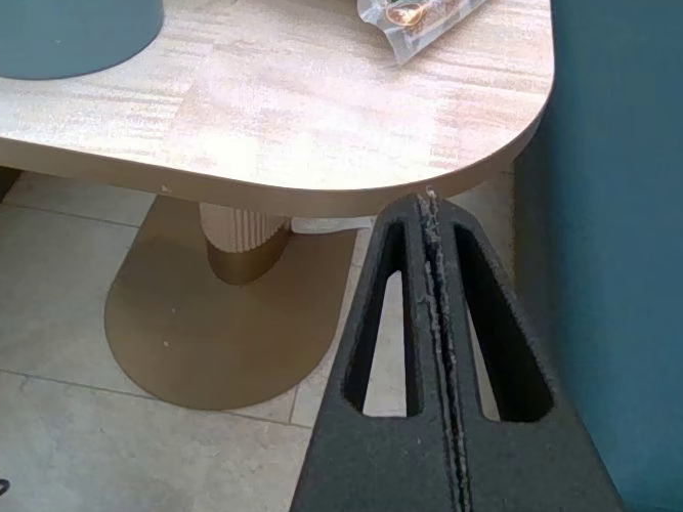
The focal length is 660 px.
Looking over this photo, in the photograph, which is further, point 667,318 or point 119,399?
point 119,399

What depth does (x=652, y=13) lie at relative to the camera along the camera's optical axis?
3.442 ft

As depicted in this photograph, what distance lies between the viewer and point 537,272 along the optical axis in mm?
824

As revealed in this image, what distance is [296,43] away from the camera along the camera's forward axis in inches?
15.22

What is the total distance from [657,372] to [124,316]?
0.814 m

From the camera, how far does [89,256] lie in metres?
1.169

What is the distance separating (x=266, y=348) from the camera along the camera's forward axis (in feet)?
3.565

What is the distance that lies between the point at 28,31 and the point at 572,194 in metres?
0.638

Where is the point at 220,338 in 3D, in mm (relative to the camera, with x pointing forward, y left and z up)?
(1093, 198, -135)

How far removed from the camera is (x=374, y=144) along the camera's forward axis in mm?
337

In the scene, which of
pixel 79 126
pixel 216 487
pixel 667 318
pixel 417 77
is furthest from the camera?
pixel 216 487

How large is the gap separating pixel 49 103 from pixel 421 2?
208 mm

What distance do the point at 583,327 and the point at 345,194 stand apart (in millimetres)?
451

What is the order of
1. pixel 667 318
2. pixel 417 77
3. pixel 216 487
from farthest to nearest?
pixel 216 487 → pixel 667 318 → pixel 417 77

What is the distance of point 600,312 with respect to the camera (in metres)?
0.678

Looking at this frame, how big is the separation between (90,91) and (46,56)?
26mm

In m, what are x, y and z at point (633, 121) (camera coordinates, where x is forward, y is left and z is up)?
(0.872, -0.392, 0.181)

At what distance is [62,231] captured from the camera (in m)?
1.196

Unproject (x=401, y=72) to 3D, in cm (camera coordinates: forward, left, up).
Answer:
(37.8, -3.5, 10.6)

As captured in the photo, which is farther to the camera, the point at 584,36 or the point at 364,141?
the point at 584,36

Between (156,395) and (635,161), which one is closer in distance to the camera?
(635,161)

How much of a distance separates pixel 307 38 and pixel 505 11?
13.6 cm

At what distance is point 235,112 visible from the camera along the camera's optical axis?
1.127 ft
